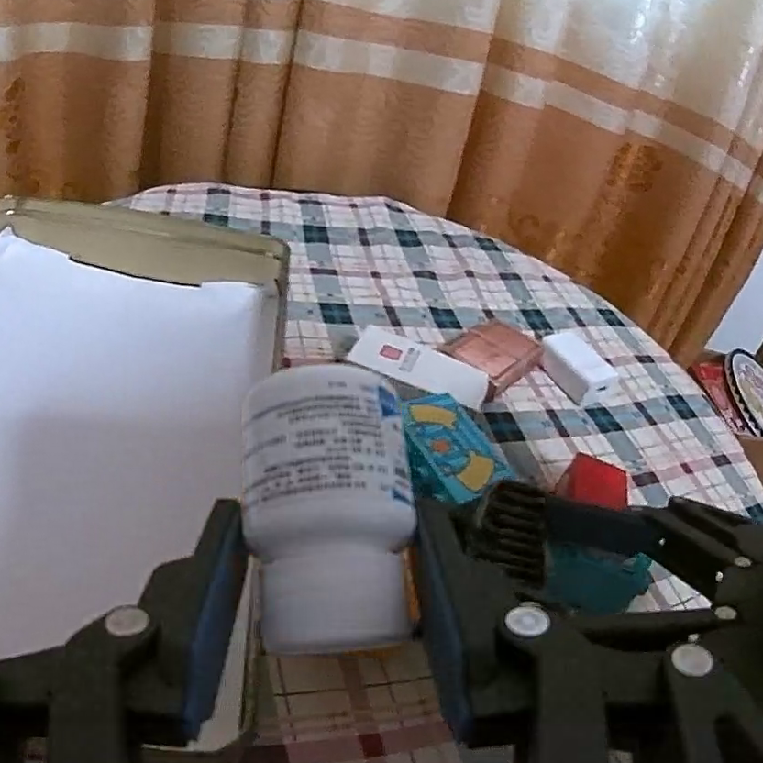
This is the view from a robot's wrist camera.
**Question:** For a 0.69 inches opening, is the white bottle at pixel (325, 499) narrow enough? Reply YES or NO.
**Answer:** NO

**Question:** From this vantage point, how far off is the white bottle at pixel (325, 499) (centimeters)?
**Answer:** 9.8

